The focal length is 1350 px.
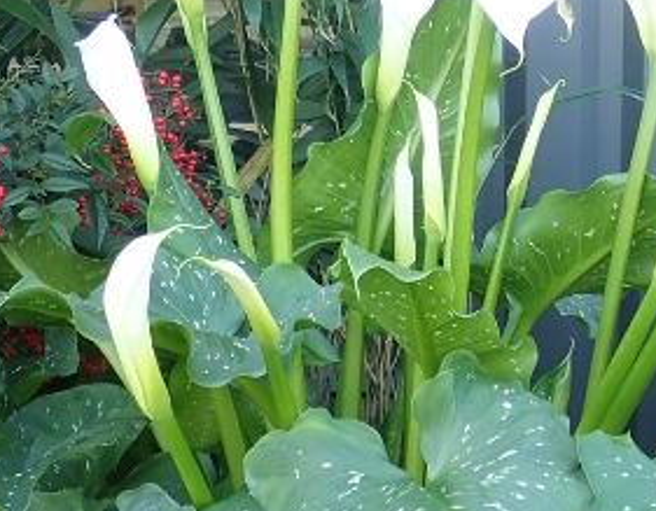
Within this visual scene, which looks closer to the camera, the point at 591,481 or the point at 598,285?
the point at 591,481

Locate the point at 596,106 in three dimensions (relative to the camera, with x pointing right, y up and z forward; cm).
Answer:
(38, 21, 191)

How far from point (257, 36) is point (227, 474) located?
0.53 metres

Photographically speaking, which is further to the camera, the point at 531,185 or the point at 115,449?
the point at 531,185

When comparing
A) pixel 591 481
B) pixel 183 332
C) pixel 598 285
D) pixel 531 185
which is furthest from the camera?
pixel 531 185

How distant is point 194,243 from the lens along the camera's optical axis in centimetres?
133

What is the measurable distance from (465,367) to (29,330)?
0.55m

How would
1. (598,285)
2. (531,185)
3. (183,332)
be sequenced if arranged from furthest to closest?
(531,185), (598,285), (183,332)

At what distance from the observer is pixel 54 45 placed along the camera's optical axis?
1746 millimetres

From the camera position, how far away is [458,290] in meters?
1.32

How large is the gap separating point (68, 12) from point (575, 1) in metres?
0.70

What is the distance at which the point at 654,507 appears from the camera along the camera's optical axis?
107cm

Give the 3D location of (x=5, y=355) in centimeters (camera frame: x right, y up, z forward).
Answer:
(-36, -11, 152)

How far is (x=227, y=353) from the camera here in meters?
1.22

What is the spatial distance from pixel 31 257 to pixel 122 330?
40 centimetres

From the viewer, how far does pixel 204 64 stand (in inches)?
55.2

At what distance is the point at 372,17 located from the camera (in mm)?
1700

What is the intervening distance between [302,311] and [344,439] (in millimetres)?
142

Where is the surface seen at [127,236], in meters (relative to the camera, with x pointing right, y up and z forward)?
(-0.23, 0.02, 1.58)

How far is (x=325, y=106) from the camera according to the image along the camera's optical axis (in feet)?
5.79

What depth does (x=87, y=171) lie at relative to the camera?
1.50m

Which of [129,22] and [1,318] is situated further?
[129,22]

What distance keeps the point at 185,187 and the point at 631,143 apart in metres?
0.79
